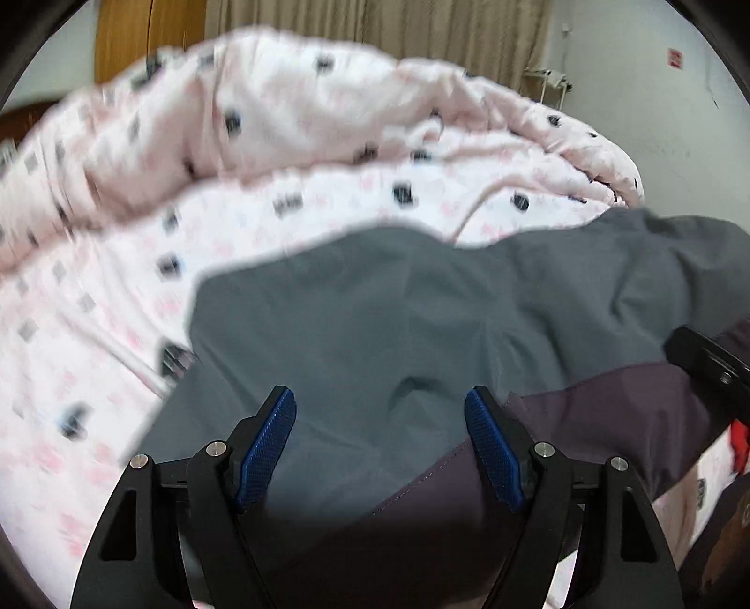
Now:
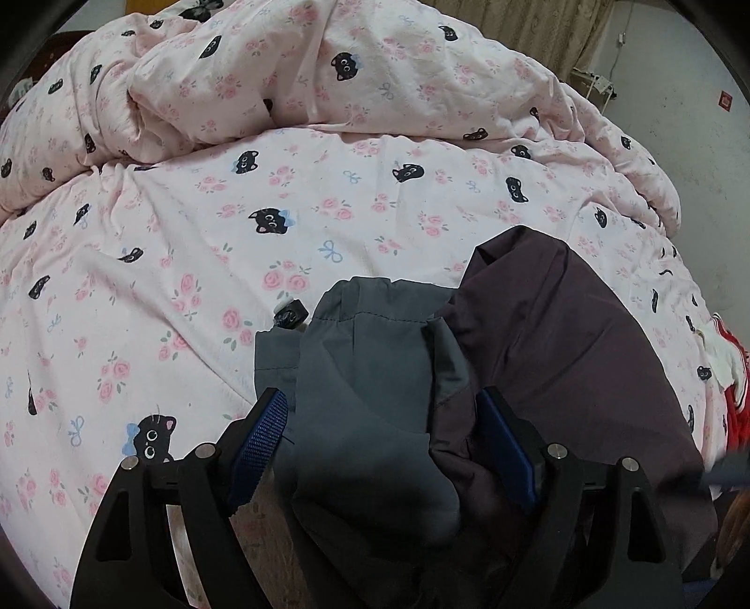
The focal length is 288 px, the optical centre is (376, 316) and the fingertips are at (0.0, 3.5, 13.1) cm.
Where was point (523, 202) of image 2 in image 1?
[411, 205]
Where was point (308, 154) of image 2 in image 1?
[213, 204]
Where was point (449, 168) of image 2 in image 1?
[330, 190]
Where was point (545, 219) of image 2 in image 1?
[436, 216]
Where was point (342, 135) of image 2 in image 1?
[242, 179]
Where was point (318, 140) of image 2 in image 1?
[221, 189]
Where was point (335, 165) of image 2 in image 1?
[231, 210]
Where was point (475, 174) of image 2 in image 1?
[358, 190]
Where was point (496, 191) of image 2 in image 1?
[379, 201]
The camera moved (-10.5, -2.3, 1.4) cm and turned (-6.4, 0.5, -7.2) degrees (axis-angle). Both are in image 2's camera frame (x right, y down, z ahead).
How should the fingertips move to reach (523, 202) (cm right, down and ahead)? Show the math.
Same point in image 1: (411, 205)
Lens distortion: too large to triangulate
Depth ≈ 25.9 cm
Right of the camera ≈ 15.6 cm
Down from the camera ≈ -12.2 cm
Offset = (right, down, depth) - fingertips = (15.6, -12.2, 25.9) - (0.0, 3.5, 13.1) = (15.6, -15.7, 12.8) cm
Between the fingers? no
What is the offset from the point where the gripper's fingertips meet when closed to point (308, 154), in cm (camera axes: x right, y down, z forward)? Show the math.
Same point in image 1: (213, 204)
Lens distortion: too large to triangulate
Depth ≈ 24.8 cm
Right of the camera ≈ -6.7 cm
Down from the camera ≈ -16.1 cm
Offset = (right, down, depth) - fingertips = (-6.7, -16.1, 24.8) - (0.0, 3.5, 13.1) = (-6.7, -19.6, 11.7) cm
Between the fingers? no
